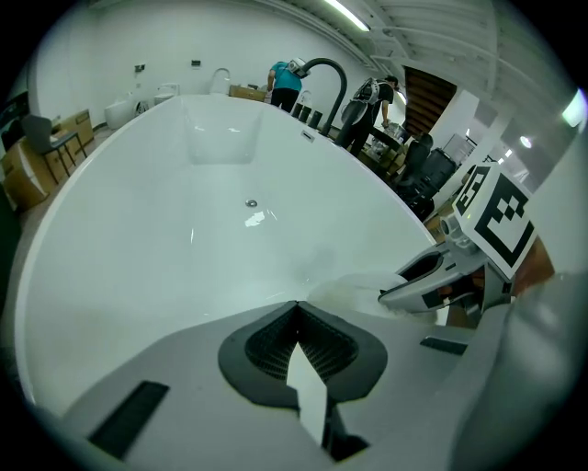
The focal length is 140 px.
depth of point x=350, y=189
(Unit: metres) 0.435 m.
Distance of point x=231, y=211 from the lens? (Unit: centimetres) 67.6 cm.
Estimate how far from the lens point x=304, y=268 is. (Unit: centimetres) 62.4 cm.
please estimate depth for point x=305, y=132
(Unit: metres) 0.560 m.
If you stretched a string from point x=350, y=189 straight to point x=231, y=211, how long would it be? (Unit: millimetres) 566 mm.
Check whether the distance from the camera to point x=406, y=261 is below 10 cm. No.
